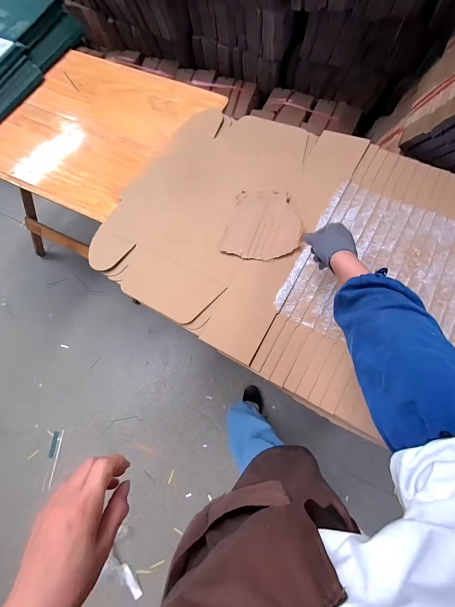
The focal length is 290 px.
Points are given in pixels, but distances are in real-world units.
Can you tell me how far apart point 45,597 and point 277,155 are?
93.2 cm

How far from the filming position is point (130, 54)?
5.204 feet

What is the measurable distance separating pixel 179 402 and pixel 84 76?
4.554 feet

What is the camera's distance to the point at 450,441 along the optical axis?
22.9cm

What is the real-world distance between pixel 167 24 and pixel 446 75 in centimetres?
120.1

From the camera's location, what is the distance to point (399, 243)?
683 mm

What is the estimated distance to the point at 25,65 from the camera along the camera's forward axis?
1.063 meters

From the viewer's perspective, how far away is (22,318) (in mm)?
1589

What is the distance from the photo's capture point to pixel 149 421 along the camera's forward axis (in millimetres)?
1367

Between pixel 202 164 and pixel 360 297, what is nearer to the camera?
pixel 360 297

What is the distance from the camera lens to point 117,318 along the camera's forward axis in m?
1.566

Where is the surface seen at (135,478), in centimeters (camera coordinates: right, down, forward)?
(-40.7, 77.7, 128.4)

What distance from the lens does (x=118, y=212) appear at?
824 mm

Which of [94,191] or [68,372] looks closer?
[94,191]

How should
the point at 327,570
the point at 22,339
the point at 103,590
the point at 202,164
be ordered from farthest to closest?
the point at 22,339, the point at 103,590, the point at 202,164, the point at 327,570

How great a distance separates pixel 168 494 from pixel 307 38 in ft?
6.456

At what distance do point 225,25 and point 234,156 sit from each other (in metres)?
0.830

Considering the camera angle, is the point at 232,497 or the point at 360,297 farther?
the point at 232,497

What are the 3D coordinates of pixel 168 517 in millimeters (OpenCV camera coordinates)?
(-249, 907, 1227)

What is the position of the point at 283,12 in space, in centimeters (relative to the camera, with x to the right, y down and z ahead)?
(20.9, -109.0, 108.2)

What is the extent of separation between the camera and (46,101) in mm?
1051

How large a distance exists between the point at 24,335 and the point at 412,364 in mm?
1811

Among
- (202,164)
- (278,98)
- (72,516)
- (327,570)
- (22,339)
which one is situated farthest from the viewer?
(22,339)
